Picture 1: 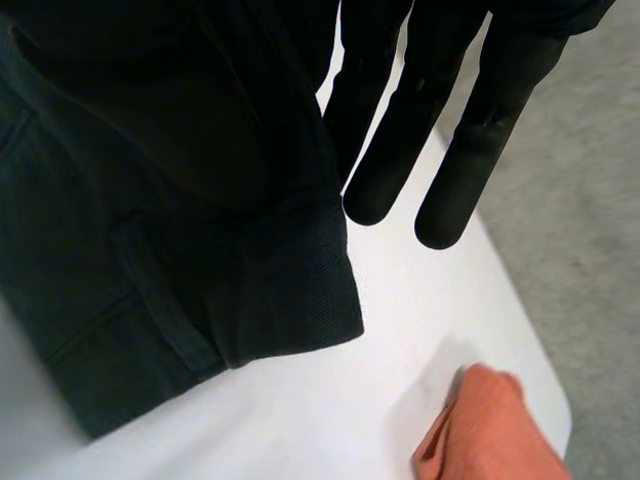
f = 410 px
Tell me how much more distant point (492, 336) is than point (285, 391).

Just about 280 millimeters.

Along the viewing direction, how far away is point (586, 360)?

671 millimeters, roughly.

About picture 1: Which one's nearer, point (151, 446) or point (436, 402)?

It's point (151, 446).

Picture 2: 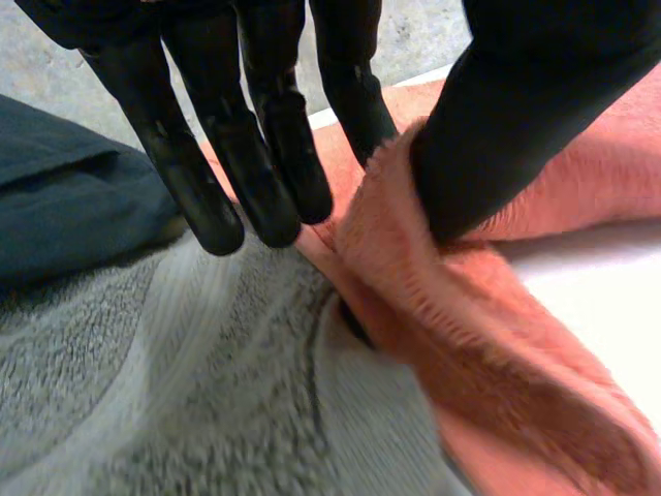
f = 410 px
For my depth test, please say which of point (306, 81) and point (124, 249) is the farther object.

Probably point (306, 81).

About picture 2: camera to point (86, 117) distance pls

Around 510 millimeters.

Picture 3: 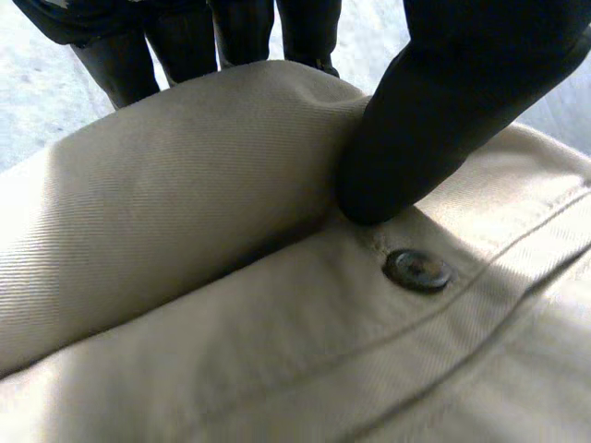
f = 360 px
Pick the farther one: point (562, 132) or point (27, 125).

Farther: point (562, 132)

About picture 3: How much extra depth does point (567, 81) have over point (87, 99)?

About 616 millimeters further away.

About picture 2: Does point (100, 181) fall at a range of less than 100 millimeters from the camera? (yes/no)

no

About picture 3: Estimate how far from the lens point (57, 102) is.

Approximately 534 millimeters.

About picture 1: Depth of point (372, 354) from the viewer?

It's 376 millimeters away.

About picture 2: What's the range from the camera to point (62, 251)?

That's 173 millimeters.

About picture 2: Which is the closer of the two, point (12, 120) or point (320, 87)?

Point (12, 120) is closer to the camera.

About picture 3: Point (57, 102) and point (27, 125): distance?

My estimate is 53 millimeters.

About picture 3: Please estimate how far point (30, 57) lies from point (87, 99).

Around 91 millimeters, point to point.

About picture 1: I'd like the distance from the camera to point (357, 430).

Its depth is about 328 millimeters.

